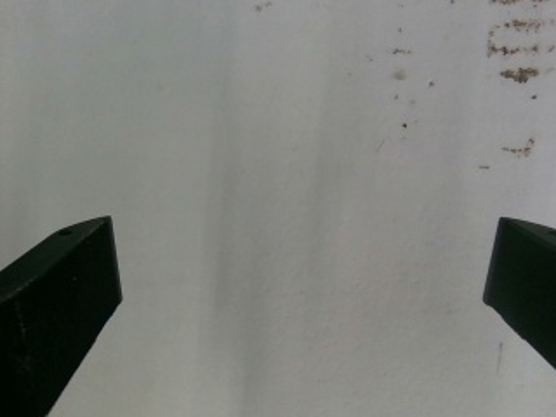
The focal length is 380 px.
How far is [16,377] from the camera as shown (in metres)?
0.06

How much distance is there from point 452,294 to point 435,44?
11.4 centimetres

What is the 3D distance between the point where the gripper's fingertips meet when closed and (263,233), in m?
0.06

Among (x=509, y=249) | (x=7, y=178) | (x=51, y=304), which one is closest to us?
(x=51, y=304)

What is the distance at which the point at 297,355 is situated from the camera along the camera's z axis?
0.587 ft

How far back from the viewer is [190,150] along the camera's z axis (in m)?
0.17

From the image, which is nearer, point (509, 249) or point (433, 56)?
point (509, 249)

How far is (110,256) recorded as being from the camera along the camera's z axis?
8.9cm

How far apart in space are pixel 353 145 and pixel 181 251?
92mm

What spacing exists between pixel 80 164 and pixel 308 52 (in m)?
0.11

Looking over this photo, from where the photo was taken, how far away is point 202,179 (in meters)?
0.17

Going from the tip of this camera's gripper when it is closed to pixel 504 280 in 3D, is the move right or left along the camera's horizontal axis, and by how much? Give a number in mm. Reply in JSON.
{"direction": "right", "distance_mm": 49}

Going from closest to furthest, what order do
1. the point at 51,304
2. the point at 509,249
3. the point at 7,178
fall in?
the point at 51,304 < the point at 509,249 < the point at 7,178

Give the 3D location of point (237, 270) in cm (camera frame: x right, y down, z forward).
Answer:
(-1.9, 2.9, 17.5)

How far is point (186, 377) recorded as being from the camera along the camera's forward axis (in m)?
0.18

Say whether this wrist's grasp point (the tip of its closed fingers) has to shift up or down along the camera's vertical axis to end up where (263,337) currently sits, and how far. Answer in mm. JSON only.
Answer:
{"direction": "down", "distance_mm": 55}

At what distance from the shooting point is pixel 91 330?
8.0cm

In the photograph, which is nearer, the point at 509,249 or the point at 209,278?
the point at 509,249

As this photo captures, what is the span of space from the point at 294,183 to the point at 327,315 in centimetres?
6.4

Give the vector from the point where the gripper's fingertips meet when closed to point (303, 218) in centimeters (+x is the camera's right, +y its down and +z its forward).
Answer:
(0.6, -0.2, 6.1)

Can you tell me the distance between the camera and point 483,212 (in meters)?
0.18

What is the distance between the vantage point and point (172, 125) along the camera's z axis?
0.17m

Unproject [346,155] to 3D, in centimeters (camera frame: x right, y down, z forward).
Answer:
(3.1, -2.4, 17.2)

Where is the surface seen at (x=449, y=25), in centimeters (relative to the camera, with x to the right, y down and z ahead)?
(7.6, -8.1, 16.9)

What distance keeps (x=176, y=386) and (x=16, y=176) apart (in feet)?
0.40

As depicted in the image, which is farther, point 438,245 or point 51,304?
point 438,245

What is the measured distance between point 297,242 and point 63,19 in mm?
145
